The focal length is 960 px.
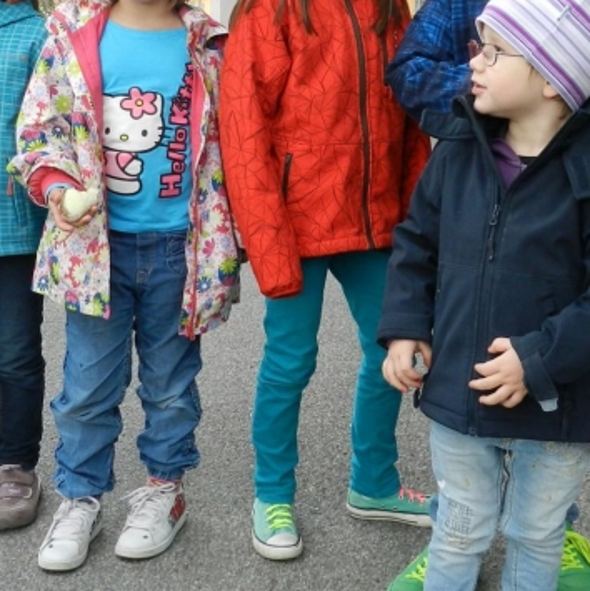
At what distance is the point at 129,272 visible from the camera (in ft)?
8.80

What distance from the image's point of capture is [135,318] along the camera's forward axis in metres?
2.82

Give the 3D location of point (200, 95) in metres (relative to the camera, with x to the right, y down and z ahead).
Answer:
(-0.26, -0.55, 2.62)

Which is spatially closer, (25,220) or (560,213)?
(560,213)

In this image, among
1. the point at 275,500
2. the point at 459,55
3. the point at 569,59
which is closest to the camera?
the point at 569,59

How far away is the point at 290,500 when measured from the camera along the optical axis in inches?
113

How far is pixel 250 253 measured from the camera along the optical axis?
253cm

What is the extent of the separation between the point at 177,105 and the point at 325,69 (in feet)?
1.40

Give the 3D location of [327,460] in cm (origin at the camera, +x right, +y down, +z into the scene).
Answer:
(11, 57, 337)

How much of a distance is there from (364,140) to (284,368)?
0.68m

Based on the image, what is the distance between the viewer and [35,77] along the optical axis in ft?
8.36

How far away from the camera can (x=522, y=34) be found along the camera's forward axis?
74.0 inches

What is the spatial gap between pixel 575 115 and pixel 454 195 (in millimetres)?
302

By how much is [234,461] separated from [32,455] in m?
0.70

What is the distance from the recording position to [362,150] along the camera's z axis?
8.44ft

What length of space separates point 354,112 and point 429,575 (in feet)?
3.89

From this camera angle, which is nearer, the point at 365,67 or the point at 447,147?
the point at 447,147

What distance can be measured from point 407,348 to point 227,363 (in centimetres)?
227

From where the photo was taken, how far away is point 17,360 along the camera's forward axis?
2847mm

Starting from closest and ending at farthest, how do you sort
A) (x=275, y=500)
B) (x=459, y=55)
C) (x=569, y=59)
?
(x=569, y=59), (x=459, y=55), (x=275, y=500)

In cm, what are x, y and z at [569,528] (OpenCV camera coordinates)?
(73, 62, 260)

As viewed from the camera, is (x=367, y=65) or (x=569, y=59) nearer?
(x=569, y=59)

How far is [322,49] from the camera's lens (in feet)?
8.25
